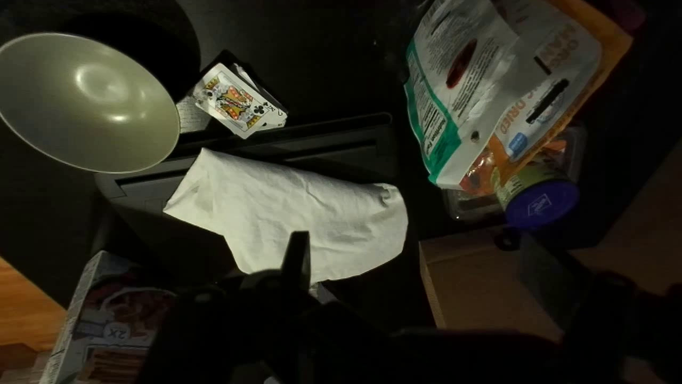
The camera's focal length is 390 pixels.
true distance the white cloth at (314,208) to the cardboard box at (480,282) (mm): 322
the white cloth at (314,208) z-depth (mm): 524
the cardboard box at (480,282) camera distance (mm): 653
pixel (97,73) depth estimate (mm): 400
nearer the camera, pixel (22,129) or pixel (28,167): pixel (22,129)
